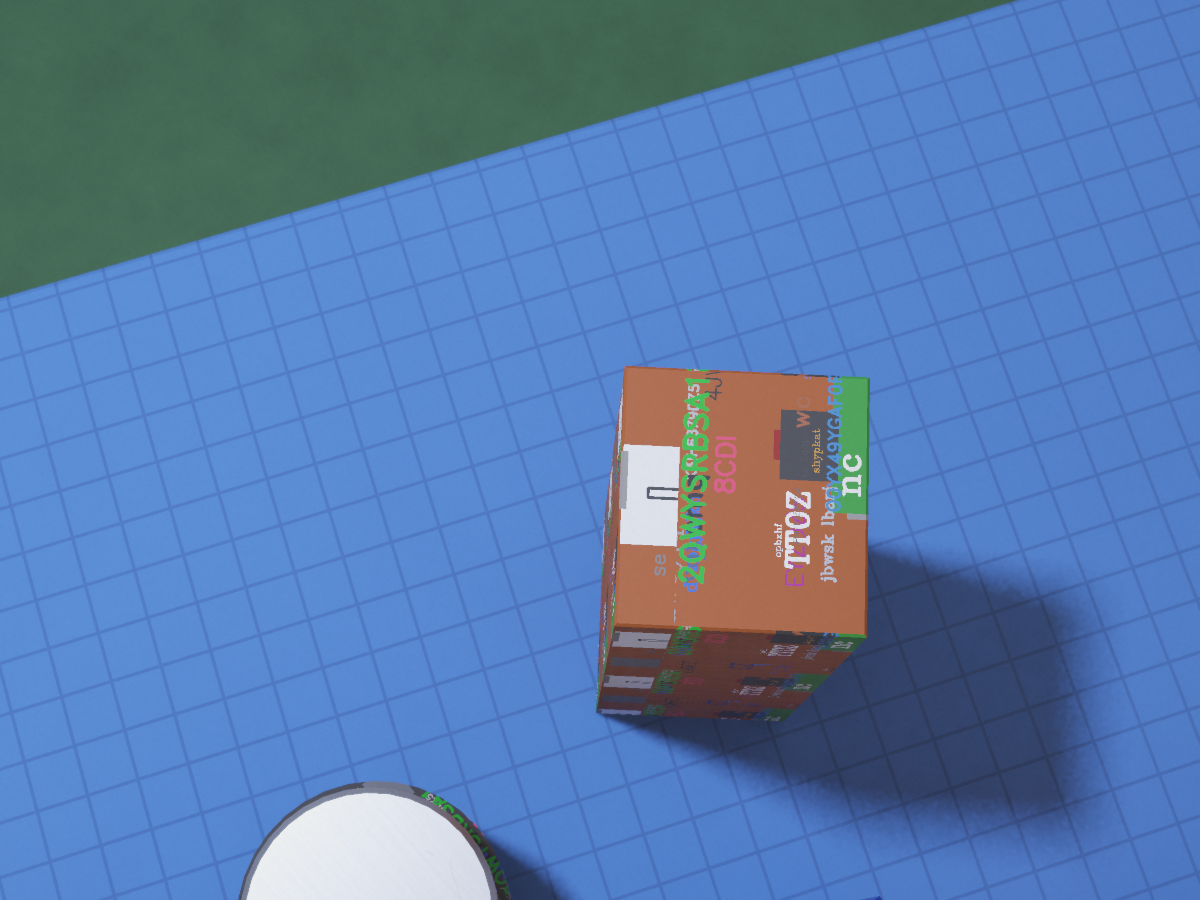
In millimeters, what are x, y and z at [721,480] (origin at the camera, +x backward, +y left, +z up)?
(-582, -34, -8)

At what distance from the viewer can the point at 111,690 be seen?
0.769m

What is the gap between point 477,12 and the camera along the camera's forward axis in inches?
68.62

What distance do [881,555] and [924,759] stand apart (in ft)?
0.253

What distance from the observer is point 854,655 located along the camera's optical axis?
0.779 metres

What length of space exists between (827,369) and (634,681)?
0.180 meters

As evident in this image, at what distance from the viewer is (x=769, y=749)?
2.527 ft

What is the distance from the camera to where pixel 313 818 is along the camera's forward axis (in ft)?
2.183

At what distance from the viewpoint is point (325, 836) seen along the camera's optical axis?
2.179 feet

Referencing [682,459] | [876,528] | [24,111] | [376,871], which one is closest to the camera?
[682,459]

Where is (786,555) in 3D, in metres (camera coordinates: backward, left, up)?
(-0.577, -0.051, -0.029)

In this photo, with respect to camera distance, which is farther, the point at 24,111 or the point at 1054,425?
the point at 24,111

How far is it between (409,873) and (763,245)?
29.0cm

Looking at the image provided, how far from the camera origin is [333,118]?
1717 mm

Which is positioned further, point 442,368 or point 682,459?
point 442,368

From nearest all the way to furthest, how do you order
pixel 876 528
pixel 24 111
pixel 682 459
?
pixel 682 459
pixel 876 528
pixel 24 111

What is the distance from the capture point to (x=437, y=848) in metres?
0.664

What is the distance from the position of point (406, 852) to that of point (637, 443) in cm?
16.7

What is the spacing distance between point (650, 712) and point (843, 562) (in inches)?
7.93

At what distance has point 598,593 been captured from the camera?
782mm

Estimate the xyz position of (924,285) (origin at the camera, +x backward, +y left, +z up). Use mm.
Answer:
(-814, -125, 64)

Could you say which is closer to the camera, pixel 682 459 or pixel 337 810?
pixel 682 459

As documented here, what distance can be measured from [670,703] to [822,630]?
169mm
